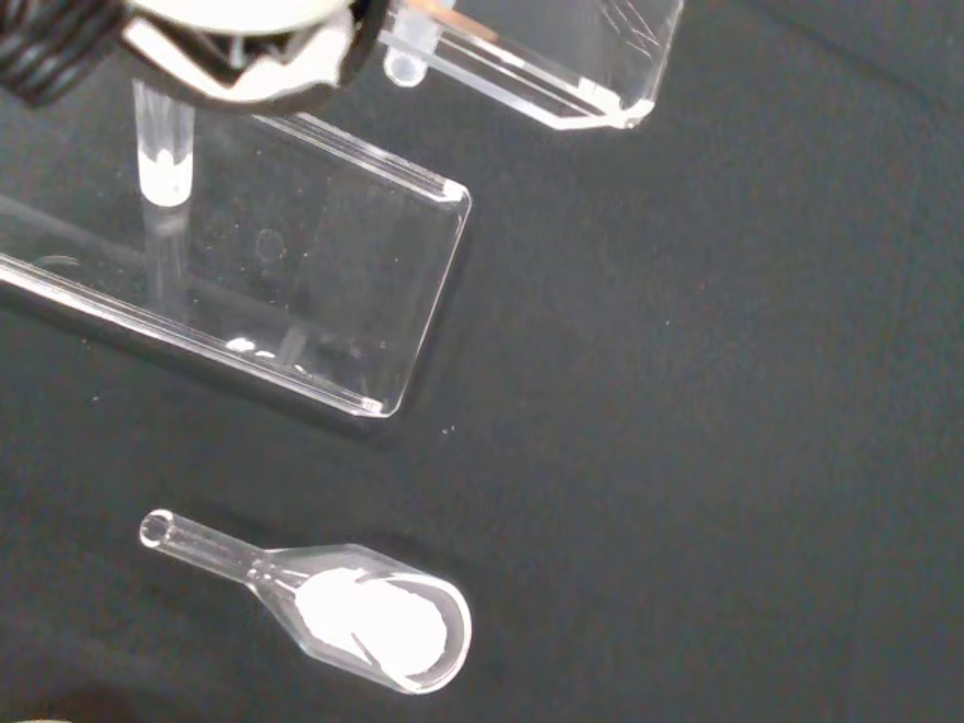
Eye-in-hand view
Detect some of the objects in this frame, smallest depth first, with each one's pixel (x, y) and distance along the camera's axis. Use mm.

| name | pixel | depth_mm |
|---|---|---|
| clear plastic tray | [559, 64] | 155 |
| clear test tube | [164, 125] | 272 |
| clear glass scoop | [368, 613] | 290 |
| white powder | [402, 630] | 294 |
| clear plastic tray | [305, 256] | 327 |

